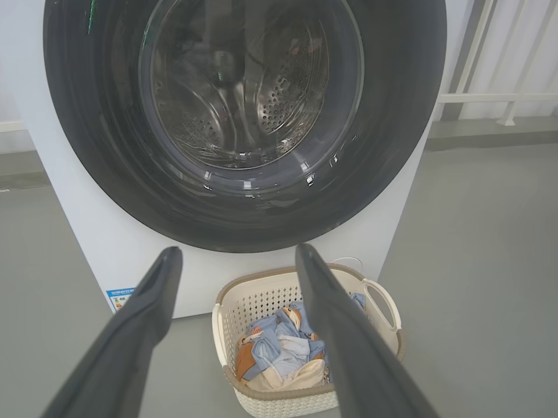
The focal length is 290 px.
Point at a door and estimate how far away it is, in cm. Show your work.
Pixel: (108, 146)
Opposite edges: (62, 126), (424, 126)
Size in the image = 424 - 62 = 362 px
True size: about 46.0 cm
Distance = focal length * true size / size in the image = 290 * 46.0 / 362 = 36.9 cm
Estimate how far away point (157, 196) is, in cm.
40.7
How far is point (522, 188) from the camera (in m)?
1.020
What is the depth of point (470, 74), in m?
1.344
